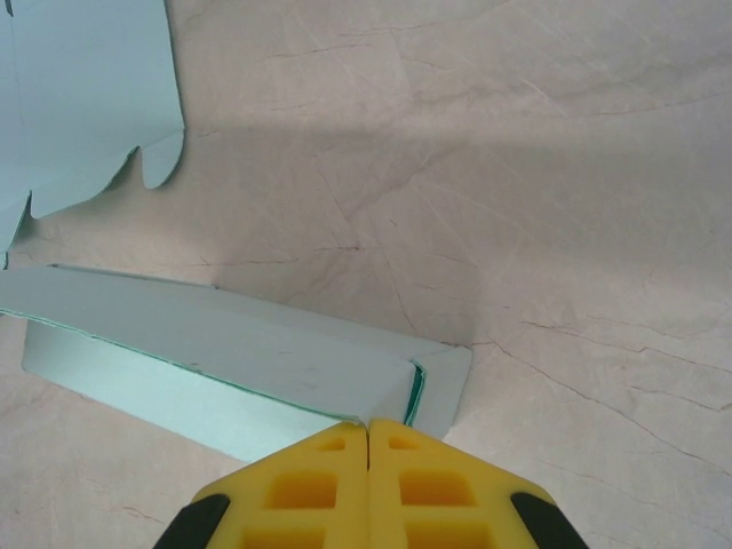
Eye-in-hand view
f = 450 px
i need the depth for the surface at (637, 173)
Report lengths in m.

0.192 m

Which sits closer to the camera, the surface at (185, 34) or the surface at (331, 130), in this frame?

the surface at (331, 130)

What's the depth to the surface at (701, 375) in m?

0.180 m

Can you tell me which is farther away, the surface at (170, 100) or the surface at (565, 326)?

the surface at (170, 100)

